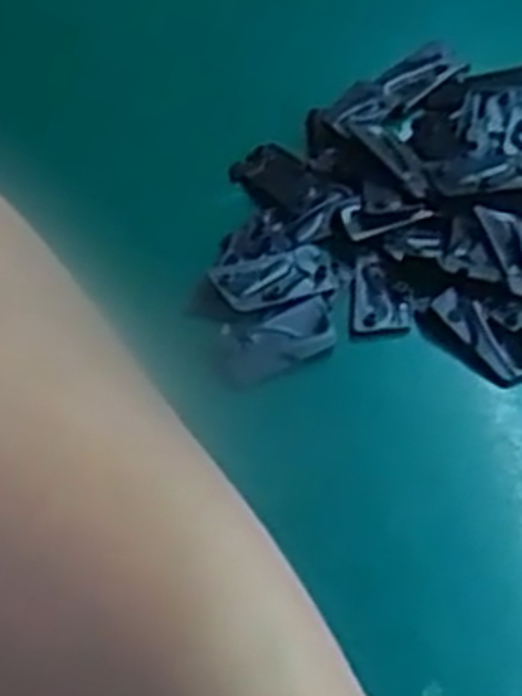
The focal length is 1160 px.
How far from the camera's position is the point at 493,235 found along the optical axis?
350 mm

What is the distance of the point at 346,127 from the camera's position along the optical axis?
0.377 metres

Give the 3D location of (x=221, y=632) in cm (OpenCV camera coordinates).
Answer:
(-0.6, 4.7, 18.8)

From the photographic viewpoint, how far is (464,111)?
1.259 feet

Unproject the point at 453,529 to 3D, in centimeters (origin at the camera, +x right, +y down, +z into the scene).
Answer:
(8.2, 7.8, 49.4)

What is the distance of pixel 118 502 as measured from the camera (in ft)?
0.688

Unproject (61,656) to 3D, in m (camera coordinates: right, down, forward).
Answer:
(-0.038, 0.058, 0.213)

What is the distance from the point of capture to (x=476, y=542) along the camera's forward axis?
493 millimetres

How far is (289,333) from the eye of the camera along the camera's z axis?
1.088 feet

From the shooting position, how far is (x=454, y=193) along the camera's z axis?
359 mm

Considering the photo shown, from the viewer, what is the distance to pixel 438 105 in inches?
15.49

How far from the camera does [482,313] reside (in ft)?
1.104
